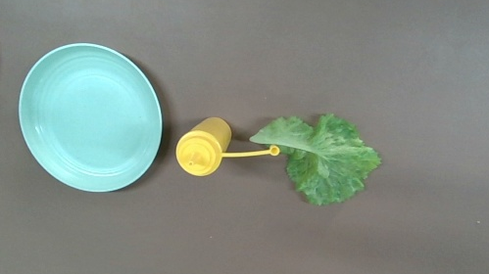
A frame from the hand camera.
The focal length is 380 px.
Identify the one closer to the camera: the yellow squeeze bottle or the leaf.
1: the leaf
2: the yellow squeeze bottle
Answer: 2
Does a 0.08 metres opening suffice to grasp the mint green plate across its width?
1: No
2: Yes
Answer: 1
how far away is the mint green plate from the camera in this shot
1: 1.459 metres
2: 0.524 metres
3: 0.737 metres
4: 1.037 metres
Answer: 2
